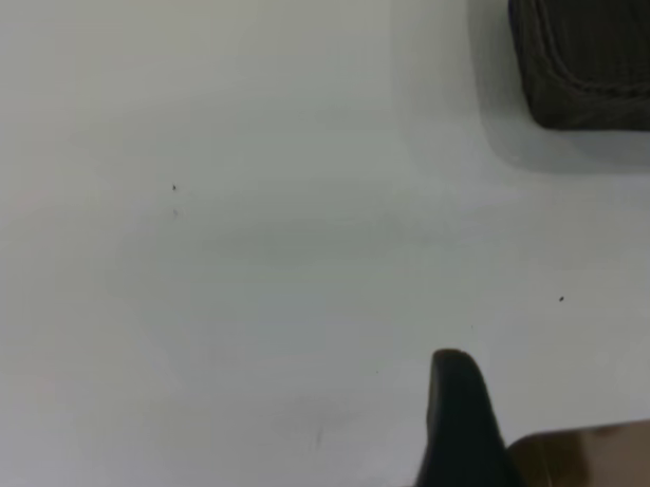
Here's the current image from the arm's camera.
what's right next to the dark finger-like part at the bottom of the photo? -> a brownish object with a rounded corner is just to the right of it.
In terms of distance from the camera, does point (647,314) exceed point (37,63)? True or false? -> false
Give me the range from the camera to the point at pixel (590,62). Measure in metres. A rough figure will do. -> roughly 0.53 m
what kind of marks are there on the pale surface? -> a few small dark specks
Estimate the distance from the camera to point (158,371). Measure in metres. A rough figure will do. -> roughly 0.44 m
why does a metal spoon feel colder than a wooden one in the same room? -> metal conducts heat away from your hand faster than wood does.
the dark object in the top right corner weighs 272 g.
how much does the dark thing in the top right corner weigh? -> 272 g
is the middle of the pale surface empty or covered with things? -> empty, apart from tiny specks
